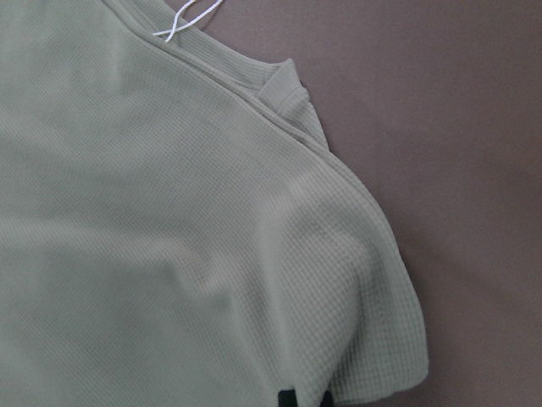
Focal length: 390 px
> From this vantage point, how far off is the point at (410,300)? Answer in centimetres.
17.0 cm
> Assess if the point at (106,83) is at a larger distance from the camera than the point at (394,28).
yes
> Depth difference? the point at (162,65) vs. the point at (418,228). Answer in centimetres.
3.5 cm
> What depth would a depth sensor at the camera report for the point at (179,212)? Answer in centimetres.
22.7 cm
